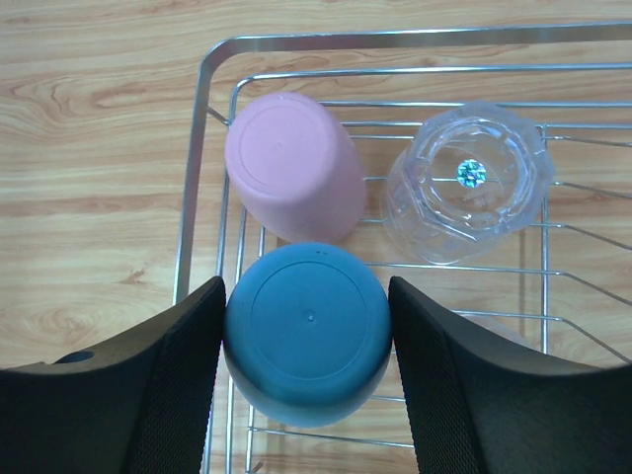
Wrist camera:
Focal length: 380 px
**What camera-frame translation would place the blue cup at (x=308, y=323) exactly where the pink cup at (x=292, y=162) is (left/right, up/down, forward/back)? I need it in inches.**
0.3 left, 2.3 up and 1.7 forward

**If the robot picked up the dish rack at (x=551, y=286), which horizontal direction would it need to carry it to reach the pink cup at (x=292, y=162)?**
left

**Vertically in the frame, which direction is the pink cup at (x=292, y=162) from the dish rack at (x=551, y=286): down or up?**
up

**Looking at this image, if the gripper moves 5 inches forward, will the fingertips stop short of the dish rack at (x=551, y=286)? True or false?**
False

